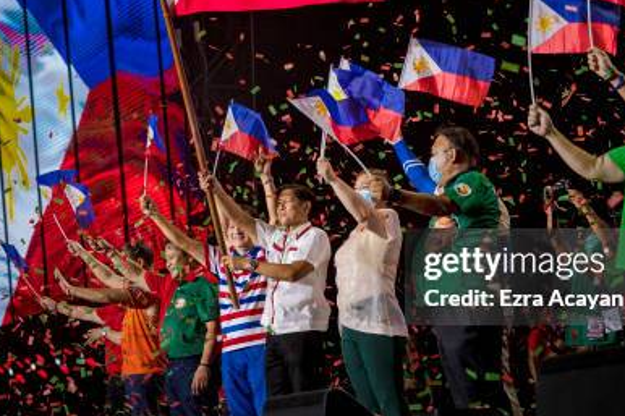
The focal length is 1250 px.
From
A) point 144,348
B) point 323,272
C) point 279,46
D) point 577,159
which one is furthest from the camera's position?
point 279,46

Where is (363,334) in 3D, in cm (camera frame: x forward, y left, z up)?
(558, -23, -56)

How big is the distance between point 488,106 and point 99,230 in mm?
3604

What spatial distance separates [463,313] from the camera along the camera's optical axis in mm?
5003

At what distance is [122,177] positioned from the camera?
36.0 ft

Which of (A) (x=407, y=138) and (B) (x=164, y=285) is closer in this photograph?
(B) (x=164, y=285)

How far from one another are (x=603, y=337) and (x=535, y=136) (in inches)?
108

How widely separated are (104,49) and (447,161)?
6.74 m

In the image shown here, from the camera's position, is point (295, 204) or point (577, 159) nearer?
point (577, 159)

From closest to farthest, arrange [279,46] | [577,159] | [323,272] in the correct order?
[577,159] → [323,272] → [279,46]

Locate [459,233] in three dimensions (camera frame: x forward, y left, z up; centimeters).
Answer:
(537, -63, -11)

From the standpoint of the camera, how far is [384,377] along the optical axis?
18.0 ft

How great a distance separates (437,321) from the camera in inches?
199

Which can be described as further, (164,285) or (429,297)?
(164,285)

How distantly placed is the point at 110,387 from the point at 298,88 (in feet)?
11.0

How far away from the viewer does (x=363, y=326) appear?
220 inches

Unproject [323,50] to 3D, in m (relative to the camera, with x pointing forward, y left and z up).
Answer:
(10.07, -0.09, 1.27)

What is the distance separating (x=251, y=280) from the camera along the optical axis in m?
6.36

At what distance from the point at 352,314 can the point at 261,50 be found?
4.81 metres

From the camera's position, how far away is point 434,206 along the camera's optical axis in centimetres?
504

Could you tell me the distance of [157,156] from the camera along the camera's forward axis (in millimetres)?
10643

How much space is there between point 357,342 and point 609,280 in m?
2.68

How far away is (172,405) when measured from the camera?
6811 mm
